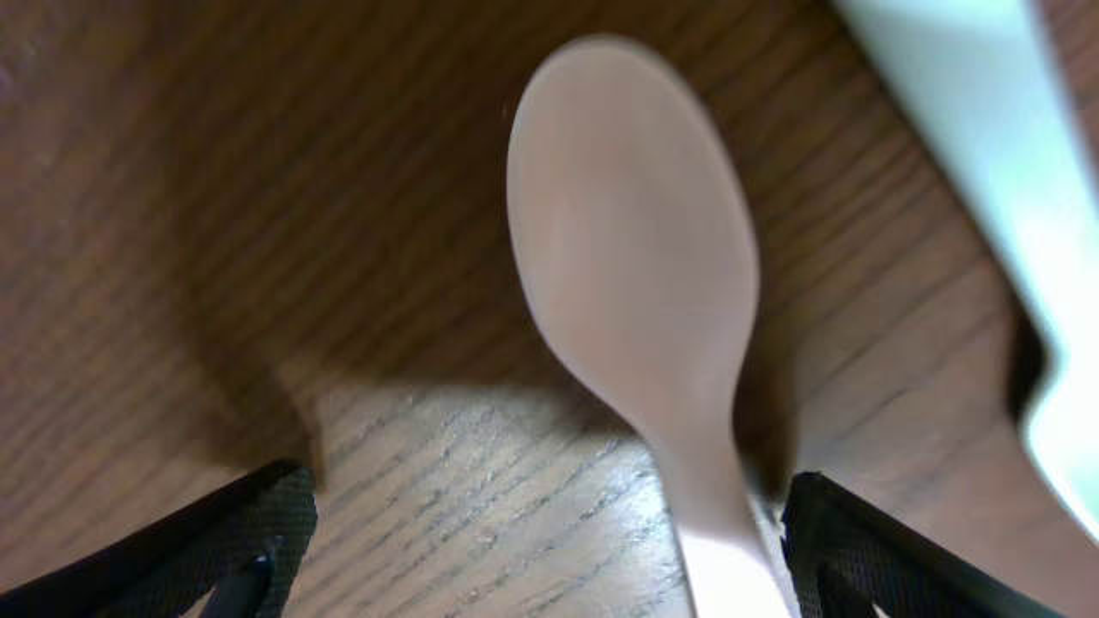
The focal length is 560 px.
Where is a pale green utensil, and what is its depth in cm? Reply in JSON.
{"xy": [979, 155], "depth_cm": 7.9}
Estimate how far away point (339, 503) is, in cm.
10.1
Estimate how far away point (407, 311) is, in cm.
9.0
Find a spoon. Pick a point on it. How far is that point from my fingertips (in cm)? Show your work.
Where the fingertips would meet: pixel (543, 511), depth ≈ 9.5 cm
Spoon: pixel (634, 258), depth ≈ 8.5 cm
Ahead = object depth − fingertip depth = 8.5 − 9.5 = -1.0 cm
Right of the fingertips ≈ 1.4 cm
Down from the fingertips ≈ -4.2 cm
Total distance = √(ahead² + right² + down²) = √((-1.0)² + 1.4² + (-4.2)²) = 4.5 cm
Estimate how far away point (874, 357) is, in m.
0.09
